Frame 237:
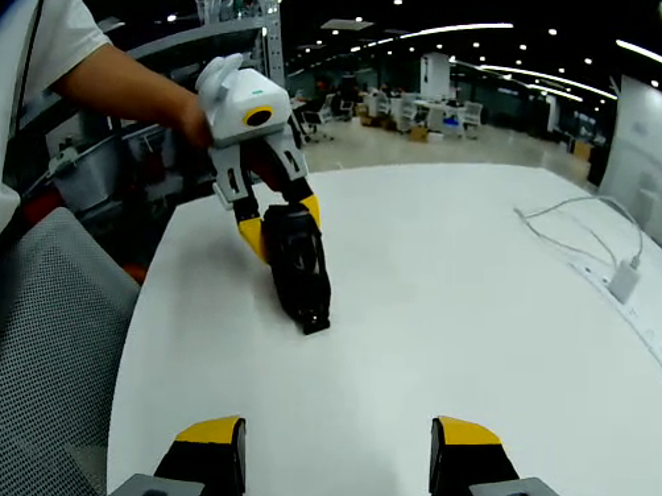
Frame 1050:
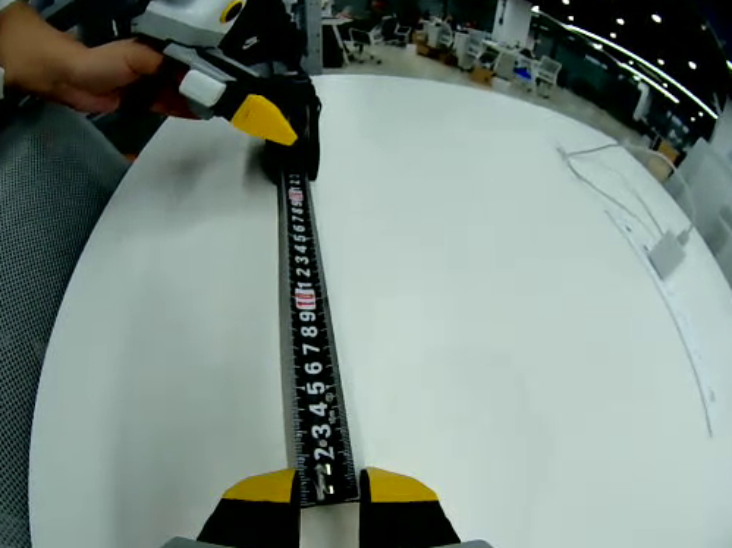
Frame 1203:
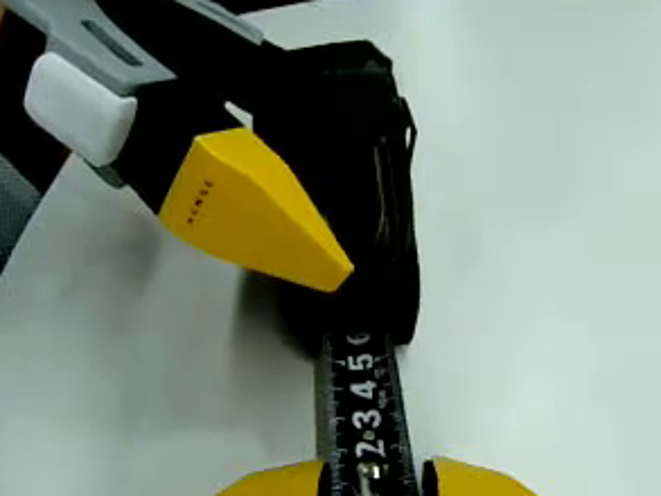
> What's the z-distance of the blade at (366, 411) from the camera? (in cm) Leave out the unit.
12.7
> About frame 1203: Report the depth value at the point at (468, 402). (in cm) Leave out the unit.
14.5
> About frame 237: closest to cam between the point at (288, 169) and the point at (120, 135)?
point at (288, 169)
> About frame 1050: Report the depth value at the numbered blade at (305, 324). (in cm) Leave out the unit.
15.6
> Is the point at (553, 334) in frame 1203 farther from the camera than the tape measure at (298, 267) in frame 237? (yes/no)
No.
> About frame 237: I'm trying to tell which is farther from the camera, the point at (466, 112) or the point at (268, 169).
point at (466, 112)
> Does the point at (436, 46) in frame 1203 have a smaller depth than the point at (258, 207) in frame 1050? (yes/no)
No.
